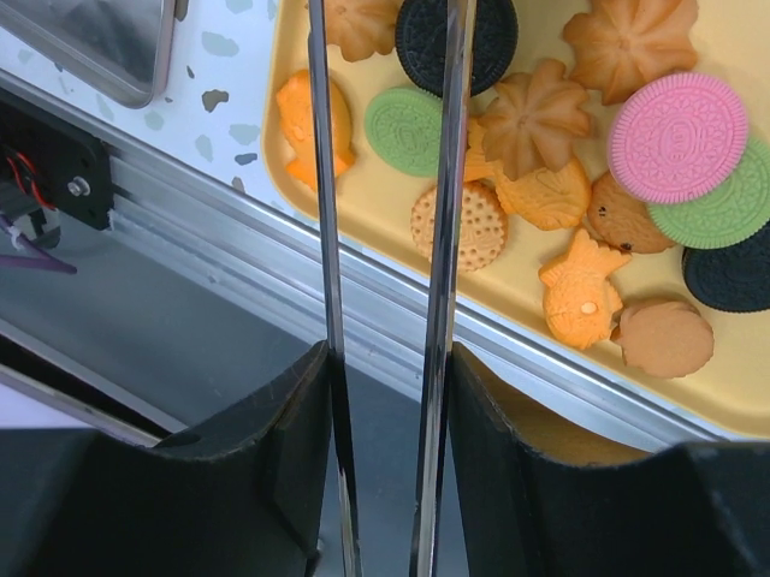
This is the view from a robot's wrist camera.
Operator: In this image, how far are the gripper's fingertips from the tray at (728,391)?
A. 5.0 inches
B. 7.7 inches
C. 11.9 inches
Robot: B. 7.7 inches
